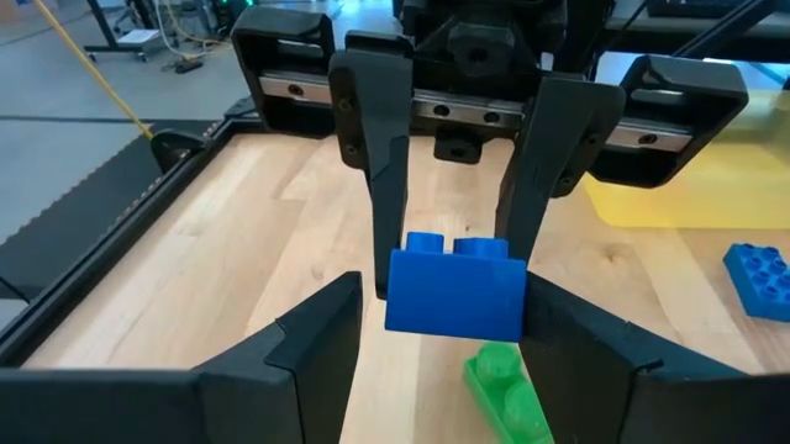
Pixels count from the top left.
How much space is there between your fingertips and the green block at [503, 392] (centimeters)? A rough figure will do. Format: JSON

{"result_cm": 17}

